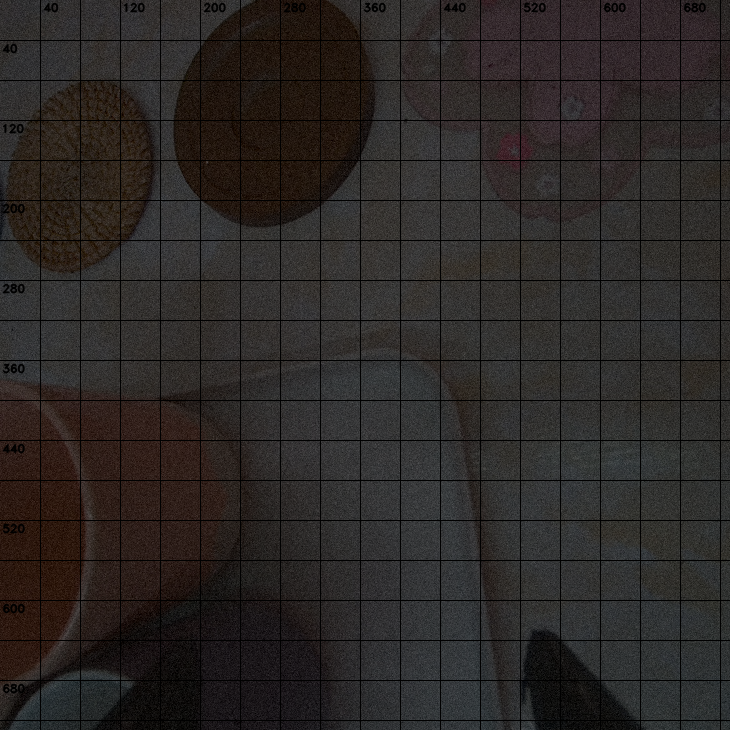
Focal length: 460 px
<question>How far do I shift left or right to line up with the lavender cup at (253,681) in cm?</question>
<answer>left: 3.7 cm</answer>
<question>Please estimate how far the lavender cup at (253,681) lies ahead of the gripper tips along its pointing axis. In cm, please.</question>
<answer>4.0 cm</answer>
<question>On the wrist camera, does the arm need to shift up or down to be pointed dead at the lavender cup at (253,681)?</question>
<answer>down</answer>
